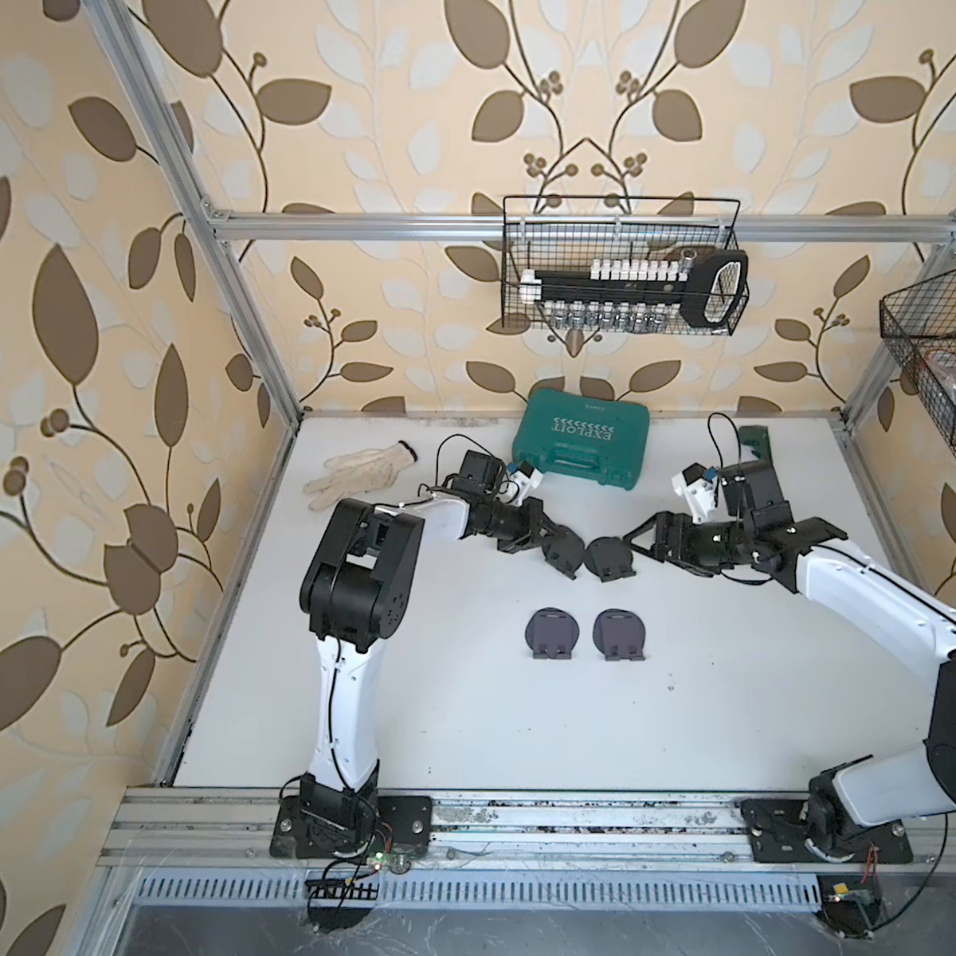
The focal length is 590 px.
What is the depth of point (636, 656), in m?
0.890
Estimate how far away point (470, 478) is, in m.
0.870
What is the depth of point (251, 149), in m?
0.864
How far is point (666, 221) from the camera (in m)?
0.917
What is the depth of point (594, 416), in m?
1.161
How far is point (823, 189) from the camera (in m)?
0.901
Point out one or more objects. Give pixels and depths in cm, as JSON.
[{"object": "black socket set holder", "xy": [711, 287], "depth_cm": 85.0}, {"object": "white work glove", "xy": [359, 471], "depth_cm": 112.9}, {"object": "green plastic tool case", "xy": [577, 435], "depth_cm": 113.2}]
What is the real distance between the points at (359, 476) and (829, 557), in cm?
82.7
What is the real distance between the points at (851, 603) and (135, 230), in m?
0.999
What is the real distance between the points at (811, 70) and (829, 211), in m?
0.214
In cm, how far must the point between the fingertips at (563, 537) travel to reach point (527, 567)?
7.9
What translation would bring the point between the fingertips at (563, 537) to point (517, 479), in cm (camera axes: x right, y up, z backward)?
-7.8, 9.7, 2.0
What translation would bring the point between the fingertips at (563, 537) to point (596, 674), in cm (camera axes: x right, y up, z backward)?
4.6, -20.1, 9.0
